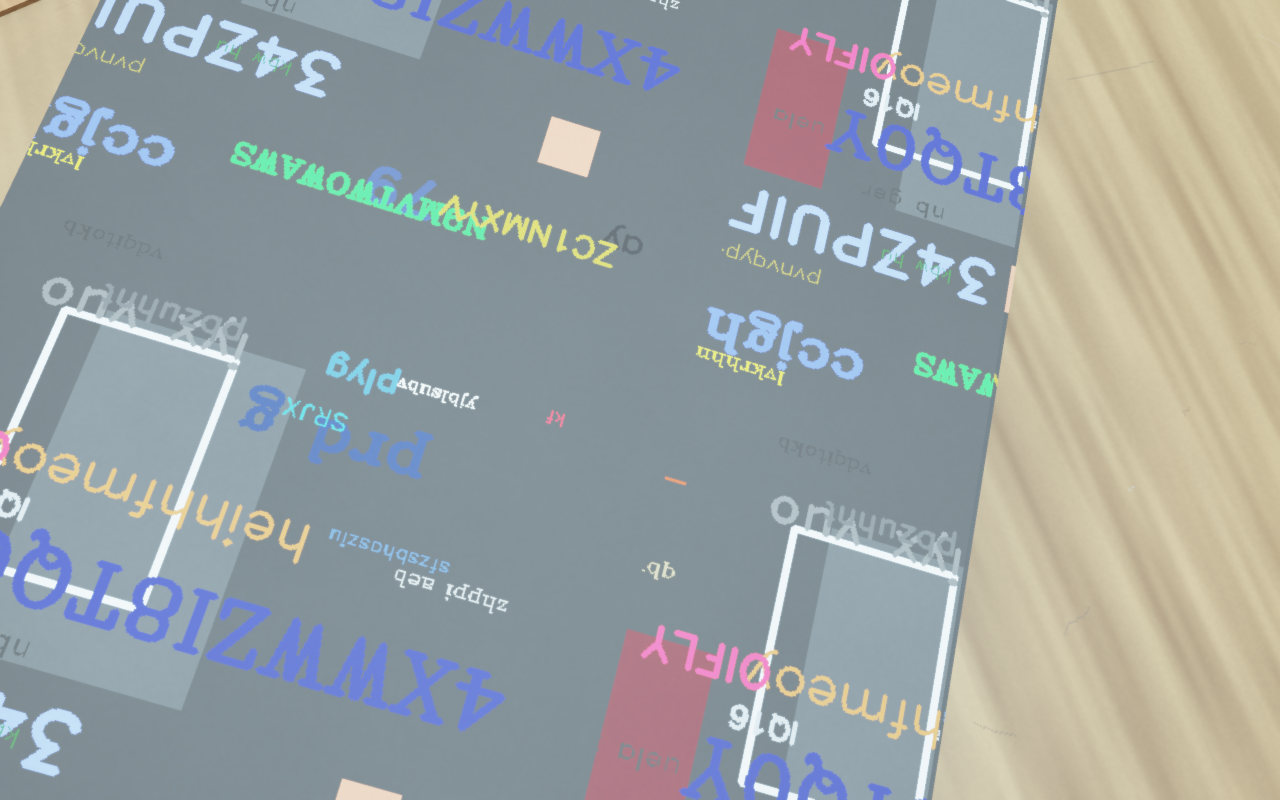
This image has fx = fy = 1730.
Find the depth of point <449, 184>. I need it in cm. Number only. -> 25.8
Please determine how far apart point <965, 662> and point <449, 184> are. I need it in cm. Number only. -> 10.8
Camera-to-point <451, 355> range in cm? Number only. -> 24.6
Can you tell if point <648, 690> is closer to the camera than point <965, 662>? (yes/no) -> Yes.
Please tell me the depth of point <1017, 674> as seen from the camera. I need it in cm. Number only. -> 27.0
